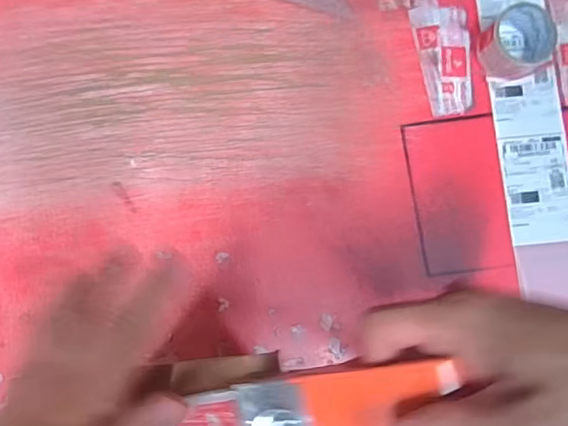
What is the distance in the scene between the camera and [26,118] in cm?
65.5

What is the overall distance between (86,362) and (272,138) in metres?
0.475

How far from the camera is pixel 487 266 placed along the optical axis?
0.730 meters

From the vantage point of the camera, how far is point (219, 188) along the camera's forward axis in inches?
26.61

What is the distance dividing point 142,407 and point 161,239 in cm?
39.6

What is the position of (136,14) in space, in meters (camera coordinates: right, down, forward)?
(-0.204, -0.267, 0.703)

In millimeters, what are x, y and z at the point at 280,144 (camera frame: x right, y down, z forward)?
(-7, -91, 703)

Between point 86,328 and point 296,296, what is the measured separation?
15.89 inches

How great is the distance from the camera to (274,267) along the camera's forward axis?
2.202 feet

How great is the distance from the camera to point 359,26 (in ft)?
2.490

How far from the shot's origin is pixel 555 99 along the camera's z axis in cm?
79.3

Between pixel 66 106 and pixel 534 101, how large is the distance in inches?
26.07

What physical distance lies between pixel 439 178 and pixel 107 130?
1.508 feet

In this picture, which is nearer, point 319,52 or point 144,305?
point 144,305

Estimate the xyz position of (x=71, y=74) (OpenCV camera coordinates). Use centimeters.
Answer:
(-28.7, -18.4, 67.6)

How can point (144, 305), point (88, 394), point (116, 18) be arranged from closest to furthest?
point (88, 394) → point (144, 305) → point (116, 18)

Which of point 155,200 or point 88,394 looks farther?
point 155,200

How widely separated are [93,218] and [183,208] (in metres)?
0.118

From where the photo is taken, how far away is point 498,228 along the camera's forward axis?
73.9 cm

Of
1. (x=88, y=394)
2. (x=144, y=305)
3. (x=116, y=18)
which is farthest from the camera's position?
(x=116, y=18)

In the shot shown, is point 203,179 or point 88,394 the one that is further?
point 203,179

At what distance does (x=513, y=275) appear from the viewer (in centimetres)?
73.0

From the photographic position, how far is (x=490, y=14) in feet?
2.594
